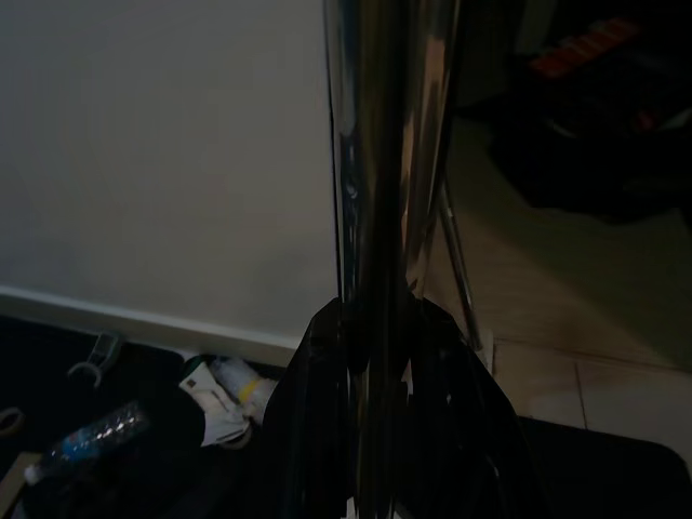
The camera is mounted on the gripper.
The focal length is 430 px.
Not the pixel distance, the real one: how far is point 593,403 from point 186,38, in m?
0.875

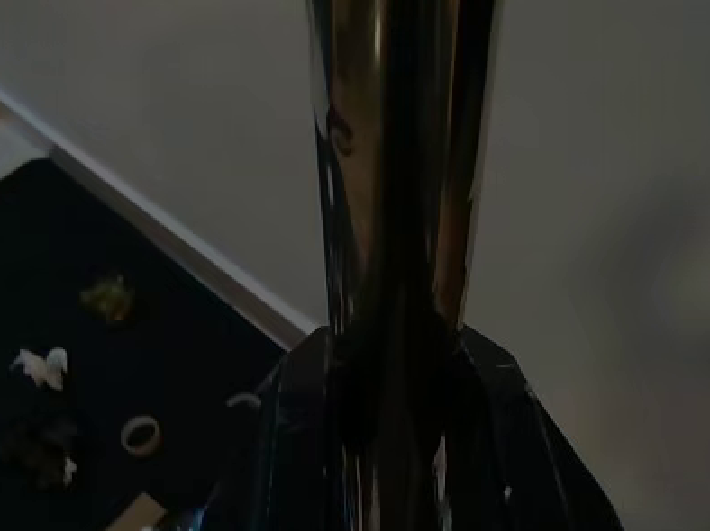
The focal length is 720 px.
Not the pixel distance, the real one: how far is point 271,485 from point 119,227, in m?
1.016

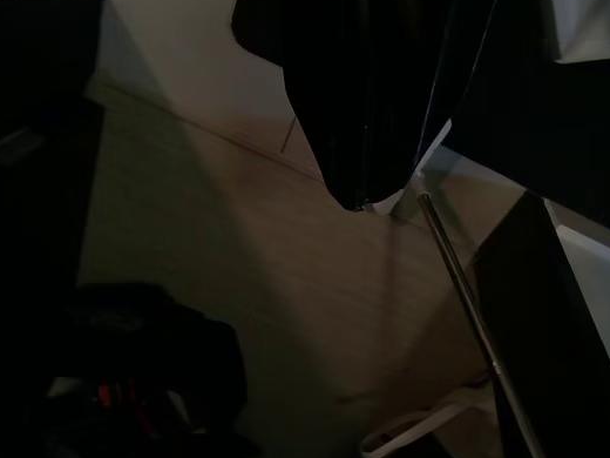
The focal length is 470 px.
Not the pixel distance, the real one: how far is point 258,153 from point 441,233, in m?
0.385

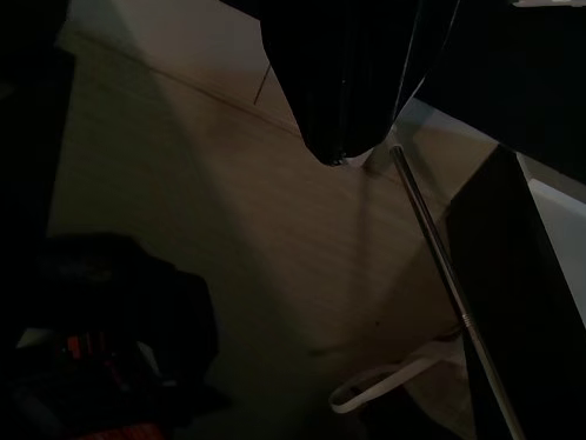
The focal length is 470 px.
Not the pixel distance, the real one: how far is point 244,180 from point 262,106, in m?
0.164

